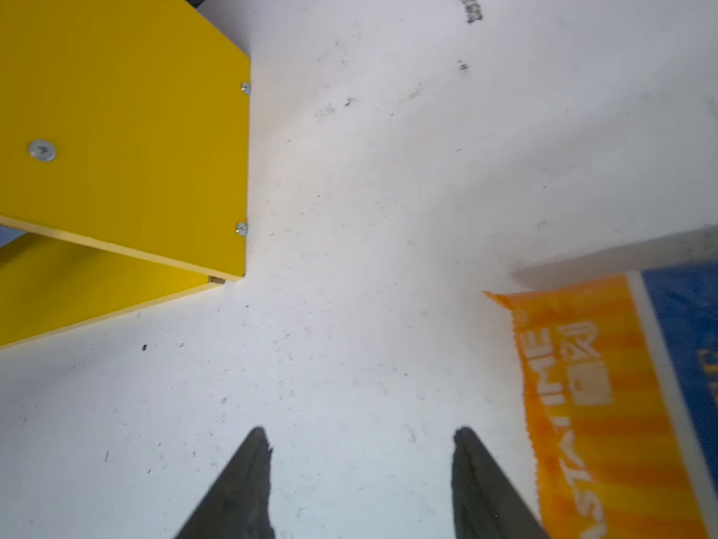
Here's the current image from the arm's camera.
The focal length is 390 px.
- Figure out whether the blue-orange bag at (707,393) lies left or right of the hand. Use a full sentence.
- Relative to the end effector, the blue-orange bag at (707,393) falls on the right.
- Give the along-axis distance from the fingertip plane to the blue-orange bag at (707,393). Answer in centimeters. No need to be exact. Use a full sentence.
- Counting only the direction the gripper points, the blue-orange bag at (707,393) is ahead of the jaw tips by 2 cm.
